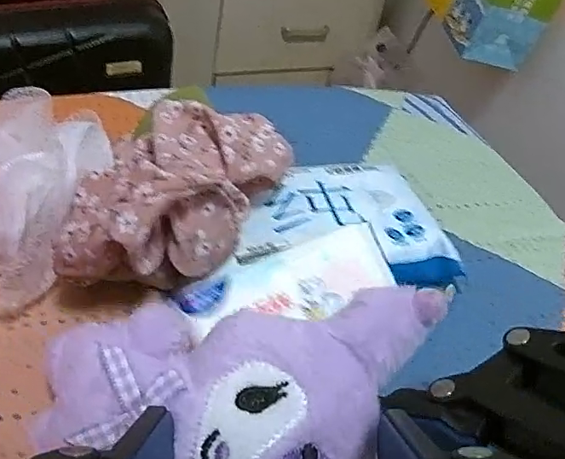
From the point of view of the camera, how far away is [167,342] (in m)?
0.165

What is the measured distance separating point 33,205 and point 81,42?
2.057ft

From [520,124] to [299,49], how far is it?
474 millimetres

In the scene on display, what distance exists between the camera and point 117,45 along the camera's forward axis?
79.3 cm

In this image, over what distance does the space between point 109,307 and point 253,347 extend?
0.103 metres

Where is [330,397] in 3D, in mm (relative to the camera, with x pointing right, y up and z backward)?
(11, -38, -143)

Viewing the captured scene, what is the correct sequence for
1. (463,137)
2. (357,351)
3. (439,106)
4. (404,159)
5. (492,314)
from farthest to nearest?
(439,106) → (463,137) → (404,159) → (492,314) → (357,351)

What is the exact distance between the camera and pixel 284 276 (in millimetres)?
229

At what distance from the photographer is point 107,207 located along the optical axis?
0.193 m

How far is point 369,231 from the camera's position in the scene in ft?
0.802

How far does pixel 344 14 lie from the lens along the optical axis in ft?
3.897

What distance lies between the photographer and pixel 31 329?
0.723 ft

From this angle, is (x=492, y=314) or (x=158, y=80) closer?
(x=492, y=314)

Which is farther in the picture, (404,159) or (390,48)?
(390,48)

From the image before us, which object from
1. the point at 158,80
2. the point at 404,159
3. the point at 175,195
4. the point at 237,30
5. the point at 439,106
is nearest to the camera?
the point at 175,195

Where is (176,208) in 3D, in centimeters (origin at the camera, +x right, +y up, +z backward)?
(-3.5, 0.7, -20.8)

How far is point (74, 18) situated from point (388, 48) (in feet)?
2.018

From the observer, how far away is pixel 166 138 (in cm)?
23.2

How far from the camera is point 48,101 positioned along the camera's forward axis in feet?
0.831

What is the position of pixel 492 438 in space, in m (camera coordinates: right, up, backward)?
(0.056, -0.054, -0.155)

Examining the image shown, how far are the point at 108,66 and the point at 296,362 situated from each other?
73.9cm

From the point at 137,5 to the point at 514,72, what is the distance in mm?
560

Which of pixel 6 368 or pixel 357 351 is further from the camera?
pixel 6 368
